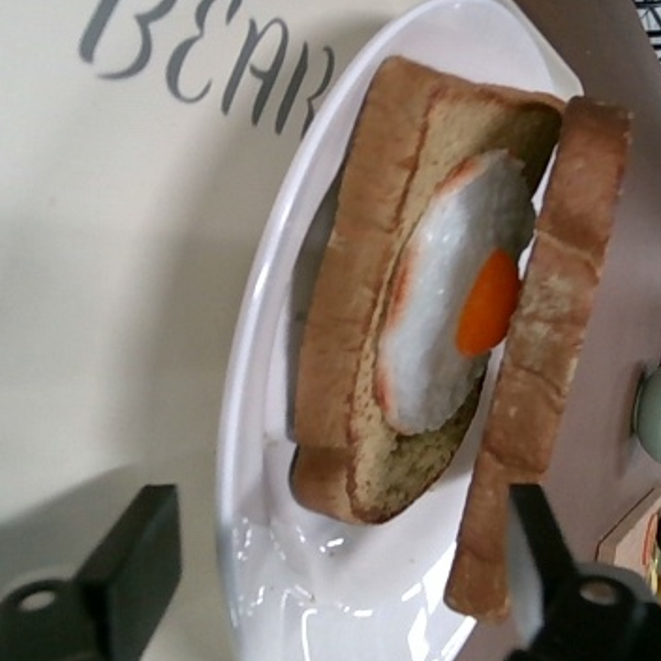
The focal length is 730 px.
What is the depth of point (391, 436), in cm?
21.9
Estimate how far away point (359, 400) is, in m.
0.19
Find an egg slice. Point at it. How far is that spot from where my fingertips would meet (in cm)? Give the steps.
Where the fingertips would meet: at (343, 512), depth: about 16.4 cm
Egg slice: at (455, 286), depth: about 20.4 cm
Ahead = object depth - fingertip depth = 20.4 - 16.4 = 4.0 cm
Right of the fingertips: about 2.9 cm
Down from the fingertips: about -4.9 cm
Distance = sqrt(ahead^2 + right^2 + down^2) = sqrt(4.0^2 + 2.9^2 + (-4.9)^2) = 7.0 cm
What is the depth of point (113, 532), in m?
0.13
